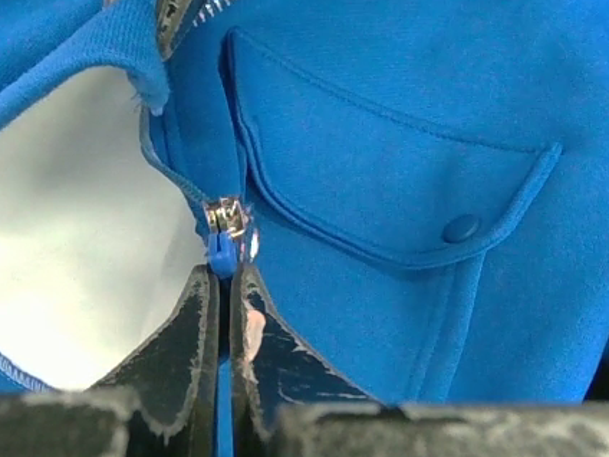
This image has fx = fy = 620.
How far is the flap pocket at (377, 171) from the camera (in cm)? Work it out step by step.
Actual span ≈ 13.0 cm
Edges: (240, 123), (519, 221)
Apparent span = √((519 − 240)² + (221 − 123)²) = 296 px
Distance from the camera = focal length × actual span ÷ apparent span = 620 × 13.0 ÷ 296 = 27.2 cm
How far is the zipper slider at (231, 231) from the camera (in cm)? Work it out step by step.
Actual span ≈ 1.7 cm
Edges: (229, 197), (234, 271)
Apparent span = √((234 − 229)² + (271 − 197)²) = 74 px
Distance from the camera = focal length × actual span ÷ apparent span = 620 × 1.7 ÷ 74 = 14.2 cm
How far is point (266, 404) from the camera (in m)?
0.07
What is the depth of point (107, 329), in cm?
28.1
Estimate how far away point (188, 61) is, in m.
0.30
